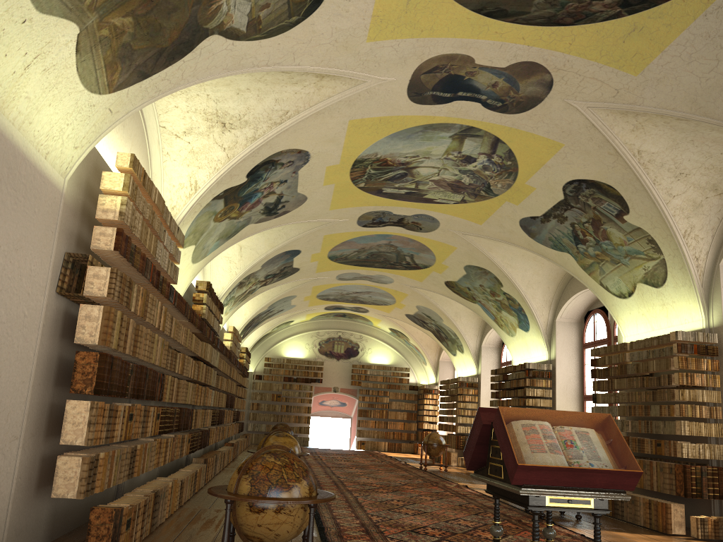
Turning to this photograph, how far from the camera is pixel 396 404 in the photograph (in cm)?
3606

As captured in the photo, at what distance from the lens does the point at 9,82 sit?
17.8 ft

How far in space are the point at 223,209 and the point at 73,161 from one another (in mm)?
6089

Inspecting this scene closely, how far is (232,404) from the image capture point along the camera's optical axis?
24.9m

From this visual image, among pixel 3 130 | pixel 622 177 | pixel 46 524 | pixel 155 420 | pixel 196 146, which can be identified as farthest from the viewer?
pixel 622 177

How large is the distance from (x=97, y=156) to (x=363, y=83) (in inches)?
175

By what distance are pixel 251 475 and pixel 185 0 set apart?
5023mm

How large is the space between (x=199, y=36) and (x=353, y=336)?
3061 centimetres

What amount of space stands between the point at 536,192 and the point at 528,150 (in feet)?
5.92

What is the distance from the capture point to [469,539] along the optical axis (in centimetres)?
972

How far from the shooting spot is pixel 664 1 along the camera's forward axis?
818cm

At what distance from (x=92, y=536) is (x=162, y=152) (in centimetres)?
670

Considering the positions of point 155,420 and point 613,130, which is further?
point 613,130

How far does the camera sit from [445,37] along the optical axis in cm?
942

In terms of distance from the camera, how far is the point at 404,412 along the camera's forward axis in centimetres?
3606

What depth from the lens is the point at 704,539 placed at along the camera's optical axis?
37.3 ft

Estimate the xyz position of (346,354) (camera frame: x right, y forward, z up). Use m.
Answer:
(-0.90, 37.16, -4.22)

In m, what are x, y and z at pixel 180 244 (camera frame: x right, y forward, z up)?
(-3.23, 11.18, 0.70)

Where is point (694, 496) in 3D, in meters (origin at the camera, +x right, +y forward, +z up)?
(6.15, 11.57, -3.94)

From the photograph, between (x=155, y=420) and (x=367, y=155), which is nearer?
(x=155, y=420)

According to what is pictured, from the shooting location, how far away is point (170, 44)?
721cm

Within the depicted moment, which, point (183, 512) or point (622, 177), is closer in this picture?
point (183, 512)

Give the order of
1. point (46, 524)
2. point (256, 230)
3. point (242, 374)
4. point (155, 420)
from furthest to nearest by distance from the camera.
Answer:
point (242, 374), point (256, 230), point (155, 420), point (46, 524)
